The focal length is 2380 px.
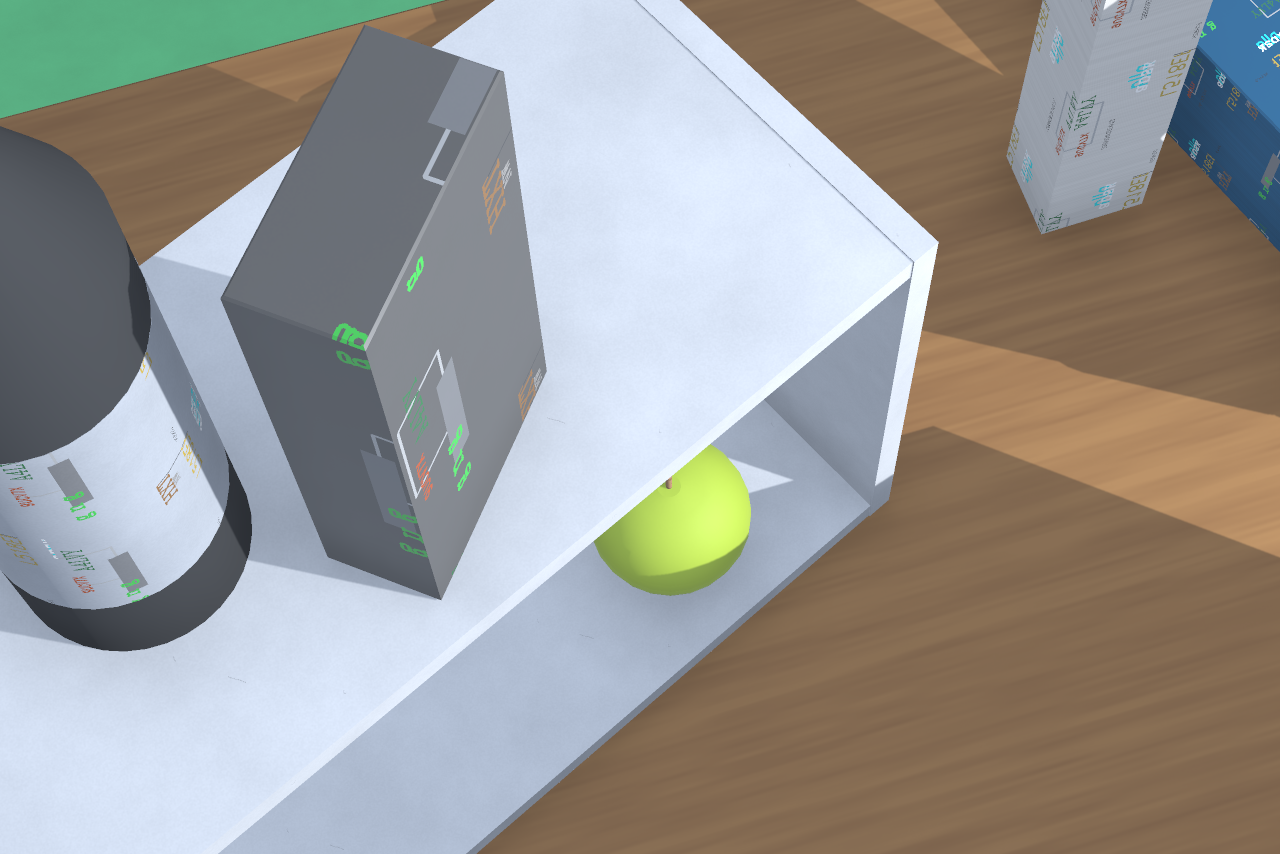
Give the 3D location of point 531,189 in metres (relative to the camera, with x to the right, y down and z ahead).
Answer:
(-0.036, -0.080, 0.797)

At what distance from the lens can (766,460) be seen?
3.252 ft

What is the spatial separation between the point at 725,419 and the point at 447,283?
0.544 feet

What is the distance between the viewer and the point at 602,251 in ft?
2.581

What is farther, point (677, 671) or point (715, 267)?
point (677, 671)

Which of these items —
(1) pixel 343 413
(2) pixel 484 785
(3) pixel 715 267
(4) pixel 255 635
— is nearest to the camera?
(1) pixel 343 413

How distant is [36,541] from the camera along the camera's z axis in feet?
2.123

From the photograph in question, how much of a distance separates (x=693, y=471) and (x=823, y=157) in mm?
173

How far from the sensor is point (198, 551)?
70.1 centimetres

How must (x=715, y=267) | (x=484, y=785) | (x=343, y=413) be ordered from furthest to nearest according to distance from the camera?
(x=484, y=785) > (x=715, y=267) > (x=343, y=413)

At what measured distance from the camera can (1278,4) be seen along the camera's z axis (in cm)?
100.3

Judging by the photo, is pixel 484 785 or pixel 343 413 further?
pixel 484 785

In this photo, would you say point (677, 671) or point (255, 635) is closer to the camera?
point (255, 635)

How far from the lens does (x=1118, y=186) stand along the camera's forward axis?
1023 millimetres

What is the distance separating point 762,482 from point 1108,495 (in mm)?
145

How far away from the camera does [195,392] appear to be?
67.2cm

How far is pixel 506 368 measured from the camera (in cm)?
71.5

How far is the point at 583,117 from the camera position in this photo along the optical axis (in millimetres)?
807

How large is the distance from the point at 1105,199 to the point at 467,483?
41.9cm

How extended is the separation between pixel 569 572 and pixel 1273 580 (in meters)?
0.289

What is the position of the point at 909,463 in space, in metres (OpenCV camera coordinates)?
(0.114, 0.015, 1.001)

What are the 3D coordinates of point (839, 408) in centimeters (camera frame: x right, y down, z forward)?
(7.8, -0.7, 93.4)

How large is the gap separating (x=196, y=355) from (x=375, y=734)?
0.754 ft
